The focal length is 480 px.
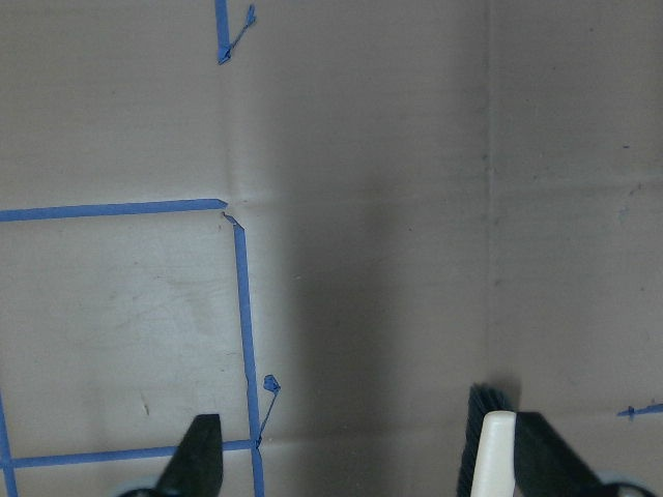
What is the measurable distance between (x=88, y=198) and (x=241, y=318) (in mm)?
176

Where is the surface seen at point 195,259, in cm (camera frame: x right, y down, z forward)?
(-13.0, 0.8, 44.9)

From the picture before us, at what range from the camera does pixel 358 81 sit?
435mm

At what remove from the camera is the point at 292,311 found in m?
0.462

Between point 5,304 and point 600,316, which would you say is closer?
point 5,304

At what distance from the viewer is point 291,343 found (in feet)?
1.532

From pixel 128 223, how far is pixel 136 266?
0.041 m

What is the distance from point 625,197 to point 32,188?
556 millimetres

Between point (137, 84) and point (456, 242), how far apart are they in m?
0.325

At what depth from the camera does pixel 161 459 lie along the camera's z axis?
0.475 metres

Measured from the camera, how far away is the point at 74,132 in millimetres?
425

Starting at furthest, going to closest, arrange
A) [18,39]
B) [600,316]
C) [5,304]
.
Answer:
[600,316]
[5,304]
[18,39]

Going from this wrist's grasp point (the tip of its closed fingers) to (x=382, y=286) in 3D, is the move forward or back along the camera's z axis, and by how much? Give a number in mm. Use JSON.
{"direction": "forward", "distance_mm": 304}

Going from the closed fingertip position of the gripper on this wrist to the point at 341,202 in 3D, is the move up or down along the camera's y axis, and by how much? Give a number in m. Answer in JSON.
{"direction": "up", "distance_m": 0.103}

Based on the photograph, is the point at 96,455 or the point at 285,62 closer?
the point at 285,62

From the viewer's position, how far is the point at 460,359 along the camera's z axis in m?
0.481

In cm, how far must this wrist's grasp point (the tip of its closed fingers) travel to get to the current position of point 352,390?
32.9

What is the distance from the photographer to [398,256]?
18.16 inches

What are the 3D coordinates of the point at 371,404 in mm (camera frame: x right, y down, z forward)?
(37, 154, 481)

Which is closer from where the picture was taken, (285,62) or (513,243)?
(285,62)

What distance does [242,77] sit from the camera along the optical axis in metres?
0.428

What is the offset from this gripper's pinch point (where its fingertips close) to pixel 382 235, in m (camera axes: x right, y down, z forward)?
(0.034, -0.072, 0.297)

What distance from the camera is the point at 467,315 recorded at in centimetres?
47.5

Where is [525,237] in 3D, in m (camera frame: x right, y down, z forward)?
(0.186, -0.013, 0.468)

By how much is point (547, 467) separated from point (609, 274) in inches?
16.48

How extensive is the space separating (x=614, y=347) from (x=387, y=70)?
1.178 ft

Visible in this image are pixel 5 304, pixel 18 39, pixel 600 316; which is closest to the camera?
pixel 18 39
